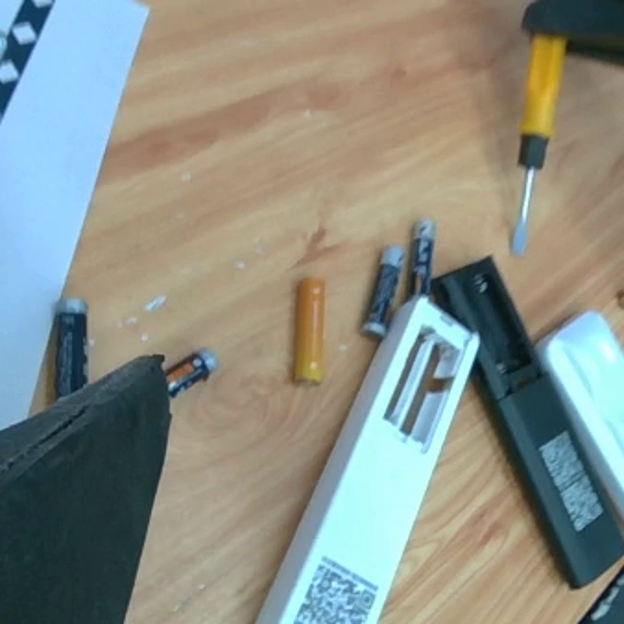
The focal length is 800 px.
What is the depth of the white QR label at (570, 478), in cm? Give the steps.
True size ≈ 3.9 cm
Opposite edges: (553, 440), (590, 521)
Size in pixels = √((590 − 553)² + (521 − 440)²) = 89 px
Distance from the camera = focal length × true size ÷ size in pixels = 800 × 3.9 ÷ 89 = 35.1 cm
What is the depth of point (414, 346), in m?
0.332
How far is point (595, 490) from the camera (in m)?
0.365
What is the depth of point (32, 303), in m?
0.263
